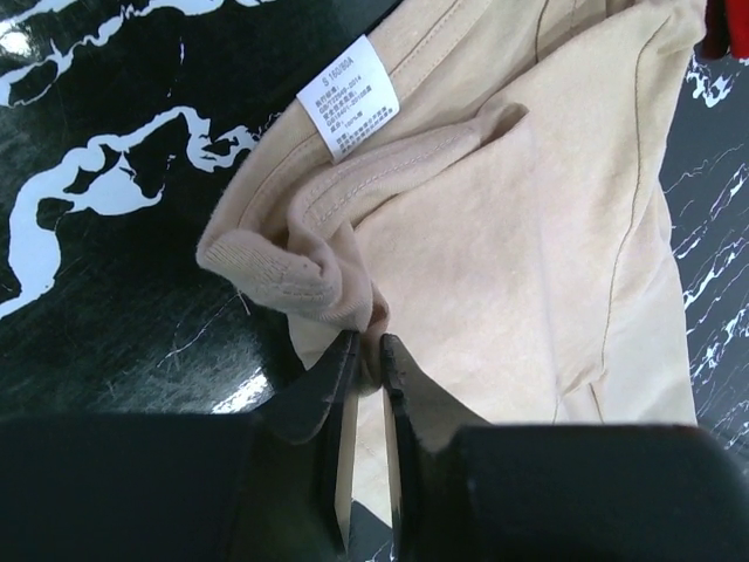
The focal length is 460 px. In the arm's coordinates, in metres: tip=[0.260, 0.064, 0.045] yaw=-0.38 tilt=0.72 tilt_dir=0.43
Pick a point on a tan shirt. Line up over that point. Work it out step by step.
Tan shirt: pixel (527, 234)
Spot straight below the gripper: (370, 344)
Error right in the picture ≈ 0.090 m
Error up in the picture ≈ 0.022 m
Picture right, in the arm's axes = (cos(yaw), sin(yaw)) = (cos(-0.38), sin(-0.38)) = (0.929, -0.371)
Picture up, in the arm's axes = (-sin(yaw), cos(yaw)) = (0.371, 0.929)
Move = error right × picture right + error up × picture up = 0.090 × (0.929, -0.371) + 0.022 × (0.371, 0.929) = (0.092, -0.013) m
Target = tip + move = (0.260, 0.064) + (0.092, -0.013) = (0.352, 0.051) m
Length of the move = √(0.092² + (-0.013)²) = 0.093 m
Lined up before moving (within 0.02 m)? 0.093 ≥ 0.02, so no
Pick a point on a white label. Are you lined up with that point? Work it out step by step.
White label: pixel (349, 96)
Spot straight below the gripper: (370, 344)
Error right in the picture ≈ 0.008 m (as if seen from straight overhead; perspective puts the point's pixel left of the landing spot)
Error up in the picture ≈ 0.075 m
Picture right, in the arm's axes = (cos(yaw), sin(yaw)) = (cos(-0.38), sin(-0.38)) = (0.929, -0.371)
Picture up, in the arm's axes = (-sin(yaw), cos(yaw)) = (0.371, 0.929)
Move = error right × picture right + error up × picture up = 0.008 × (0.929, -0.371) + 0.075 × (0.371, 0.929) = (0.035, 0.067) m
Target = tip + move = (0.260, 0.064) + (0.035, 0.067) = (0.295, 0.131) m
Length of the move = √(0.035² + 0.067²) = 0.076 m
Lined up (within 0.02 m)? 0.076 ≥ 0.02, so no
